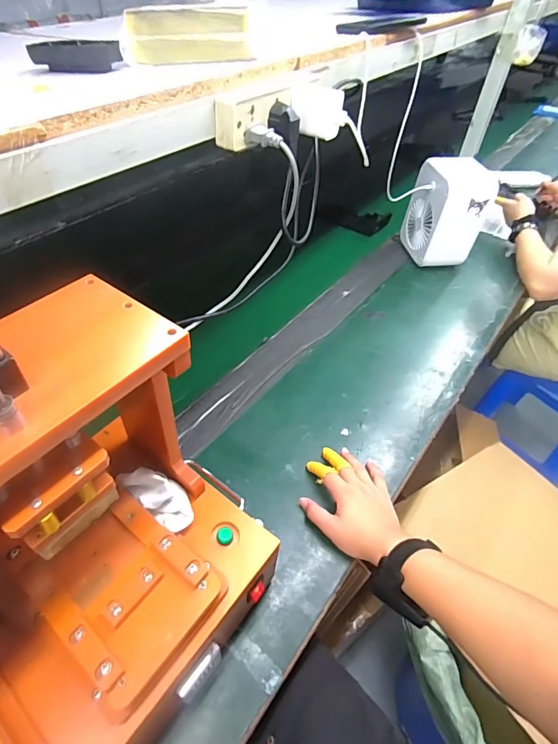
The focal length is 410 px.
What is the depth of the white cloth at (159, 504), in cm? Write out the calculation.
Edge pixels: (121, 474), (182, 531)
True span ≈ 8.8 cm
Span in the image = √((182 - 121)² + (531 - 474)²) = 83 px
Distance = focal length × true span / span in the image = 410 × 8.8 / 83 = 43.5 cm
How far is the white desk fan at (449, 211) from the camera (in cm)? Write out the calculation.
Edge pixels: (467, 157), (430, 267)
True span ≈ 26.8 cm
Span in the image = √((467 - 430)² + (267 - 157)²) = 116 px
Distance = focal length × true span / span in the image = 410 × 26.8 / 116 = 94.7 cm
